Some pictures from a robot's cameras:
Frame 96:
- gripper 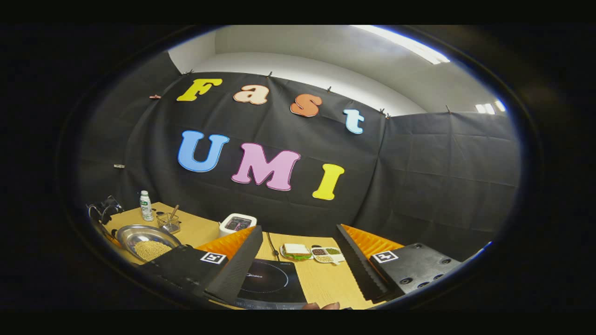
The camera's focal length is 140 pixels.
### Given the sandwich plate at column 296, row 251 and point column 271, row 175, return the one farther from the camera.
Point column 271, row 175

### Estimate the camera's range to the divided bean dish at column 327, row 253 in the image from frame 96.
About 636 mm

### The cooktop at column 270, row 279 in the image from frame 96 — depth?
About 343 mm

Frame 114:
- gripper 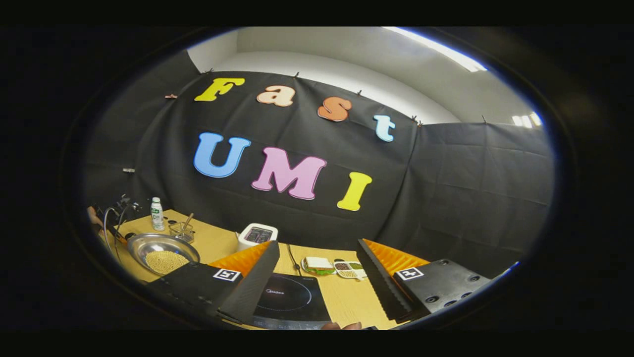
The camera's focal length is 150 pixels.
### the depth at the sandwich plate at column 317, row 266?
About 571 mm

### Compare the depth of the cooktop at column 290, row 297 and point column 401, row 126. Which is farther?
Point column 401, row 126

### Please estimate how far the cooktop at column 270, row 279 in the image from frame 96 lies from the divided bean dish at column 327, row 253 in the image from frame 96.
About 391 mm

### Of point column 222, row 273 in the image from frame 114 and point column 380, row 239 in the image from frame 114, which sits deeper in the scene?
Point column 380, row 239 in the image from frame 114

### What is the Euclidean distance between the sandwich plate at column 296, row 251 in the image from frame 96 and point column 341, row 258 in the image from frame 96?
About 240 mm

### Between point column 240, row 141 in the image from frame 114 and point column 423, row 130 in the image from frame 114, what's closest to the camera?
Point column 240, row 141 in the image from frame 114

